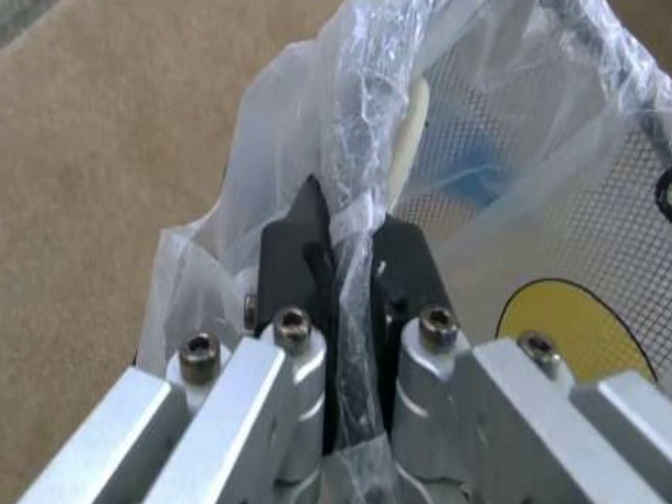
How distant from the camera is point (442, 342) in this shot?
95mm

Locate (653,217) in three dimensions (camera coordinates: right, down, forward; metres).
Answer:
(0.140, -0.012, 0.214)

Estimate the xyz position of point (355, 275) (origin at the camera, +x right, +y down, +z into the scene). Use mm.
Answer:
(5, 4, 112)

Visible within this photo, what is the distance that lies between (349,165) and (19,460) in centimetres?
34.4

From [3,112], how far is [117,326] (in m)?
0.18

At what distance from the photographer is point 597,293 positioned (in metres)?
0.24

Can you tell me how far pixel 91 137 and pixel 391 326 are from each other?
415 mm

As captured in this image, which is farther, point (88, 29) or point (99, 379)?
point (88, 29)

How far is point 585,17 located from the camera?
0.581 ft

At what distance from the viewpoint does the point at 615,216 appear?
222 millimetres

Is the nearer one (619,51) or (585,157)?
(619,51)

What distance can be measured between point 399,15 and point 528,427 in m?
0.08

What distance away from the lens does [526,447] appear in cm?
7.4

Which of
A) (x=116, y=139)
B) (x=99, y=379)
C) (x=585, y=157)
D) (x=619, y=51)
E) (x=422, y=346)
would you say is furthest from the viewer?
(x=116, y=139)

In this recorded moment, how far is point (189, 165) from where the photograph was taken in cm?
46.3

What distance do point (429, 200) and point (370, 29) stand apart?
0.416 feet

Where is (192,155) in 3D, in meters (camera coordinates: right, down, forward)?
(-0.151, -0.076, 0.468)

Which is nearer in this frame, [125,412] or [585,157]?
[125,412]

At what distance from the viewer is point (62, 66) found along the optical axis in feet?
1.39

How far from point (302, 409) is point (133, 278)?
1.176ft

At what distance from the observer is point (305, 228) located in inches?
4.56

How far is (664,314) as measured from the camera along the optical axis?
8.67 inches

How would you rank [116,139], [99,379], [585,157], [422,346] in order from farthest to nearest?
[116,139], [99,379], [585,157], [422,346]
